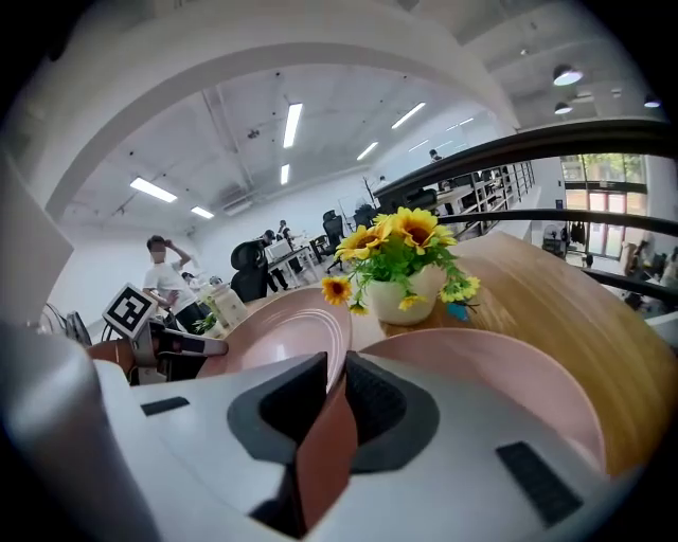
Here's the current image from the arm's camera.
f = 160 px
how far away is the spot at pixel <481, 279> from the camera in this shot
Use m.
0.236 meters

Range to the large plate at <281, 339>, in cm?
20.3 centimeters

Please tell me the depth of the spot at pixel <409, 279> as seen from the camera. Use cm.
19.7 centimeters

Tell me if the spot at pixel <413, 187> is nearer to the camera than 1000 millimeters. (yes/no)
yes

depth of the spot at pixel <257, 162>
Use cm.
366.4 centimeters

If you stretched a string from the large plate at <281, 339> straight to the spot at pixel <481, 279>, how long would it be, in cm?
35.0 centimeters

